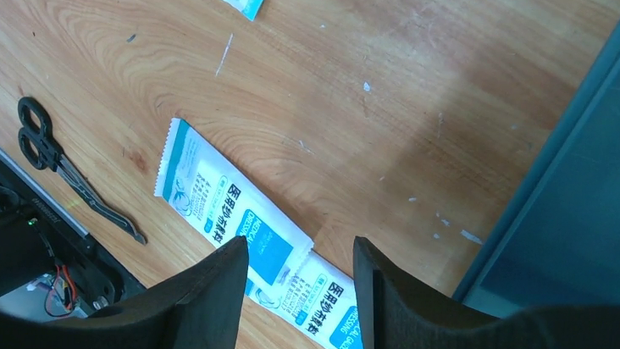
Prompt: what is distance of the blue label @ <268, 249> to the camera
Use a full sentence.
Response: The blue label @ <268, 249> sits 0.189 meters from the camera.

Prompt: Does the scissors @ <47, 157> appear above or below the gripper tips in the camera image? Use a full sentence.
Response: The scissors @ <47, 157> appears above the gripper tips in the camera image.

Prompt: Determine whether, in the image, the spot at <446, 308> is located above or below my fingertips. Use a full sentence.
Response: In the image, the spot at <446, 308> is below the fingertips.

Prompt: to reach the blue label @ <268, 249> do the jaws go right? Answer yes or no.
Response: No.

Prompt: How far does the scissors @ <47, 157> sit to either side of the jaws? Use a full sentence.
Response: Laterally, the scissors @ <47, 157> lies away from the gripper tips by 0.203 meters to the left.

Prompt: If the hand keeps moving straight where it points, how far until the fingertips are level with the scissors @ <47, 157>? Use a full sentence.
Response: The approach depth from the fingertips to the scissors @ <47, 157> is about 0.123 meters.

